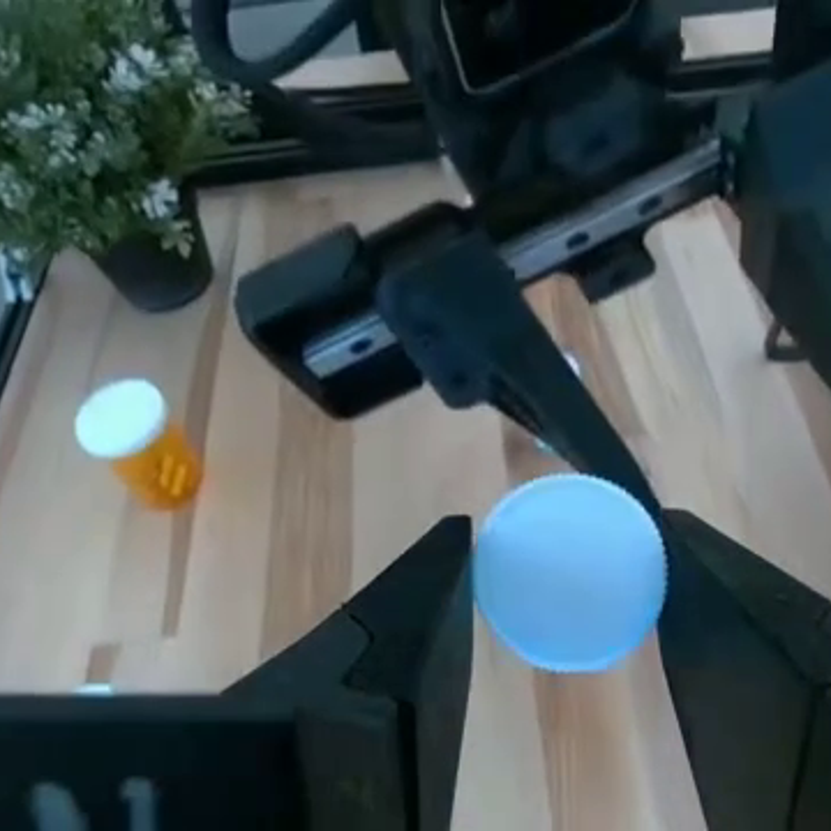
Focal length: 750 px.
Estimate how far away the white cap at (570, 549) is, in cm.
9.6
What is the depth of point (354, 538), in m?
0.402
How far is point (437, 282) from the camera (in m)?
0.164
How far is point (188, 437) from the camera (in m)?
0.451
